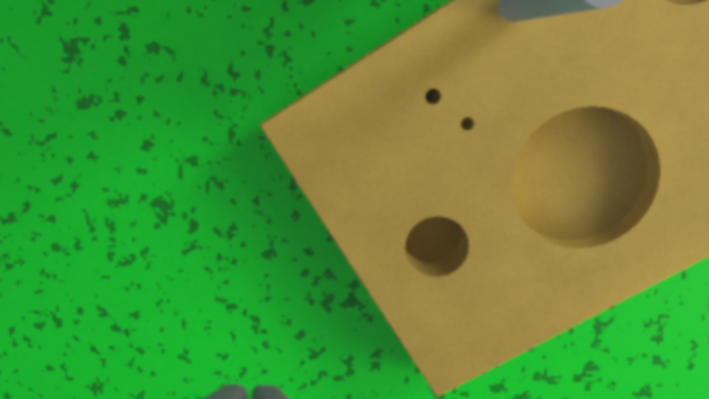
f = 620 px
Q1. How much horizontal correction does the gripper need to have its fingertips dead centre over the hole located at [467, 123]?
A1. approximately 66 millimeters

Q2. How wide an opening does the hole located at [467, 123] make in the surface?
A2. approximately 4 millimeters

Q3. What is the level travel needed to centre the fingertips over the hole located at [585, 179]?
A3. approximately 95 millimeters

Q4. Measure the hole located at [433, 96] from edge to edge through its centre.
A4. approximately 5 millimeters

